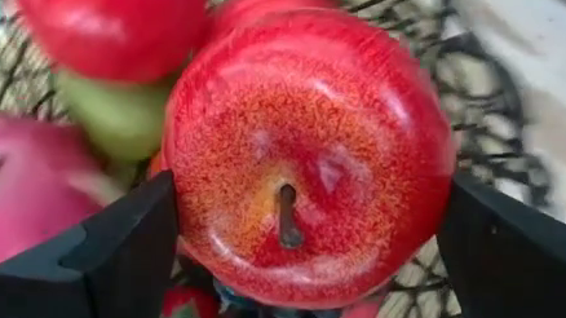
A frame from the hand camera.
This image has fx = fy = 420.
Query: how wide is the red apple seen at column 308, row 141, more than 31 mm? Reply YES or NO.
Result: YES
Query: Estimate how far from the lens the red apple seen at column 308, row 141 is.
Result: 88 mm
